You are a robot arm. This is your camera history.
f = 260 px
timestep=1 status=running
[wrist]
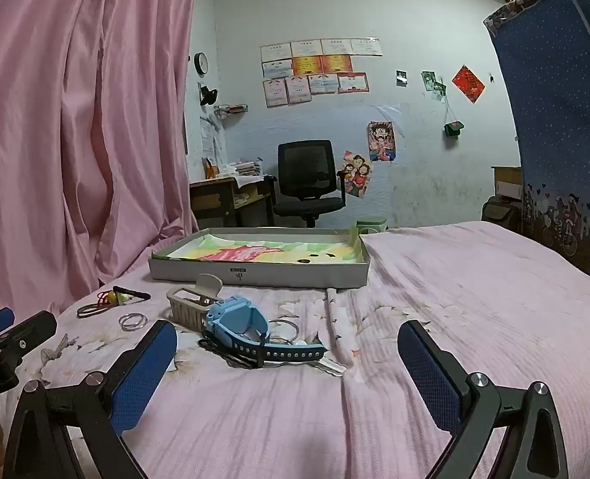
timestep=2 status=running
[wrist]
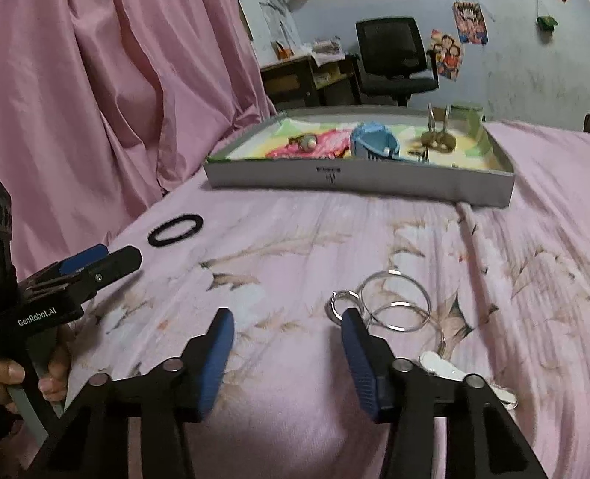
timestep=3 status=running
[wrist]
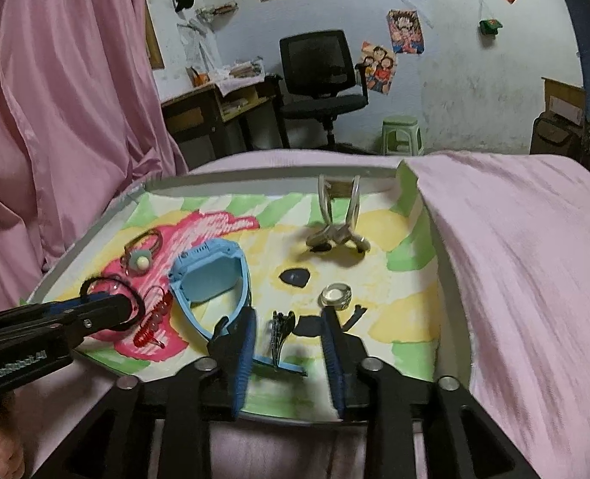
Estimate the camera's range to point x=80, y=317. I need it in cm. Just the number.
9.8
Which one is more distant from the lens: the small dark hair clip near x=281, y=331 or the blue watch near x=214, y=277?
blue watch
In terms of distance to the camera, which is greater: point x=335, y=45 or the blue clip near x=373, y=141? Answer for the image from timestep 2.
point x=335, y=45
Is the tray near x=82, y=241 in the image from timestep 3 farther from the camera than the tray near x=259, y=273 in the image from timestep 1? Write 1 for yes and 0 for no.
0
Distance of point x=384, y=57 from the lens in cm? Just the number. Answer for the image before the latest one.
142.9
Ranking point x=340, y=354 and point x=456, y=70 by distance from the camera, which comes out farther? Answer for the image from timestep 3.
point x=456, y=70
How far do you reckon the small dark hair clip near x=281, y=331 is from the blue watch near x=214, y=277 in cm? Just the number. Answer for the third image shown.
6.2
